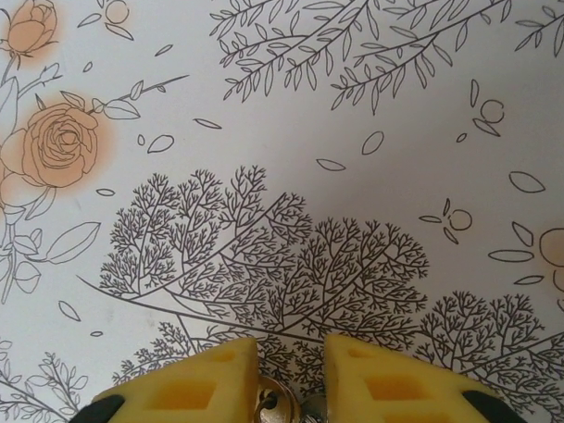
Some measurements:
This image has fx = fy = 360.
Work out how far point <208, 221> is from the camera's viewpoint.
10.2 centimetres.

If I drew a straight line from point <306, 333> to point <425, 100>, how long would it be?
6.9 centimetres.

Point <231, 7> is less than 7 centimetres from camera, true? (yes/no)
No.

